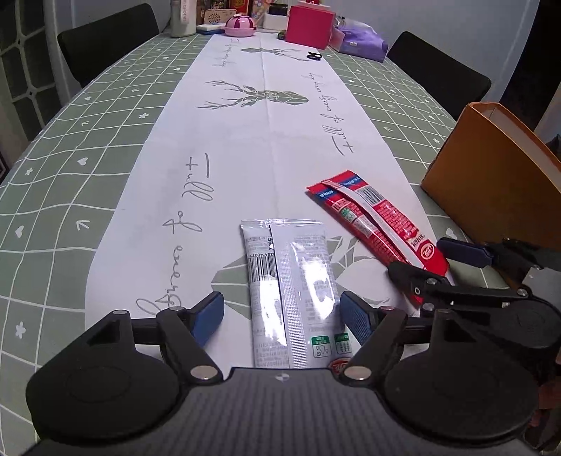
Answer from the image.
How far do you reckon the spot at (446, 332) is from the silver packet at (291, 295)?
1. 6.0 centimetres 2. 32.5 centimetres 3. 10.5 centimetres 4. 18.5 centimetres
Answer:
3.
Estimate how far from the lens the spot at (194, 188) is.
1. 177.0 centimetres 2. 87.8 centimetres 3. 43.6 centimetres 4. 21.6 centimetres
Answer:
4.
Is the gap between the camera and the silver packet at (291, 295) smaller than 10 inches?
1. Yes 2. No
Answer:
1.
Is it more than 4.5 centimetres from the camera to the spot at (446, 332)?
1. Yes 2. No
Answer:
1.
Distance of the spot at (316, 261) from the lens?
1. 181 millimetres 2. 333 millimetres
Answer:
1.
